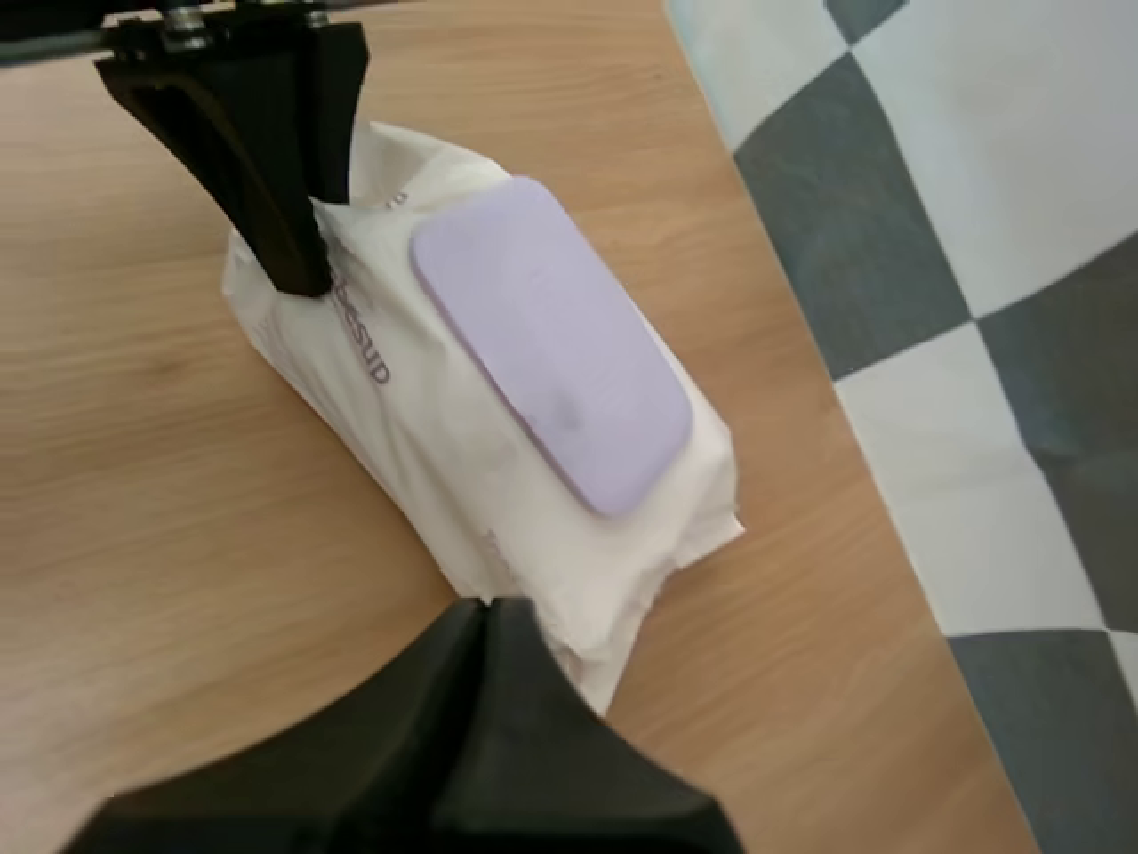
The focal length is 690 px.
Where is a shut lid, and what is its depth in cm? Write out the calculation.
Position in the image: (553, 340)
Endpoints: (460, 203), (658, 476)
Size in pixels = √((658 - 460)² + (476 - 203)²) = 337 px
True size ≈ 11.0 cm
Depth = focal length · true size / size in pixels = 690 · 11.0 / 337 = 22.5 cm
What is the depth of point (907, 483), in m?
0.378
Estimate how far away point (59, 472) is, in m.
0.229
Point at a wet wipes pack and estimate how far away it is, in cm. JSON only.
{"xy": [384, 427], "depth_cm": 22.4}
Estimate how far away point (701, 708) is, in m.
0.305
